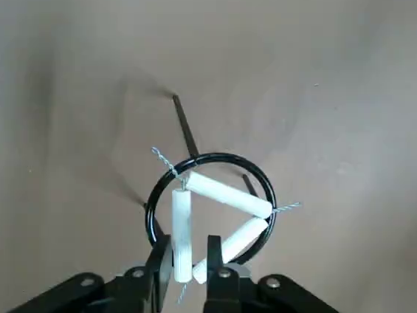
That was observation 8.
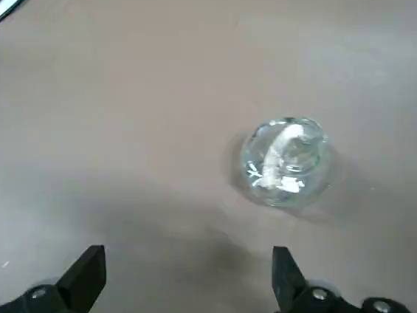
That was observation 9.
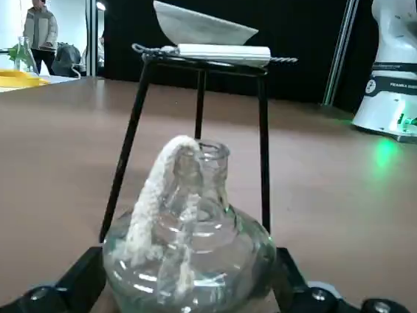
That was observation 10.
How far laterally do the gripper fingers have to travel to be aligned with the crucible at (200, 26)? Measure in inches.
0.2 inches to the right

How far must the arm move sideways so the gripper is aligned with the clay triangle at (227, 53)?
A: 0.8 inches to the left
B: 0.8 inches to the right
B

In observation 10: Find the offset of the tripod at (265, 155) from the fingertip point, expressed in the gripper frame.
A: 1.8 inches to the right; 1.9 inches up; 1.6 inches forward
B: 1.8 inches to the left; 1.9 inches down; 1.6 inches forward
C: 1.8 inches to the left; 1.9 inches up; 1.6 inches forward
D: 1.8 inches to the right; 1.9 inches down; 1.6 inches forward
A

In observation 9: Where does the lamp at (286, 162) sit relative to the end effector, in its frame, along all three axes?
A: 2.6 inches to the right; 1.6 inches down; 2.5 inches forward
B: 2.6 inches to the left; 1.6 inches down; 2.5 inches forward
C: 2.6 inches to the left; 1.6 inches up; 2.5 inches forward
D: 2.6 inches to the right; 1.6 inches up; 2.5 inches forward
D

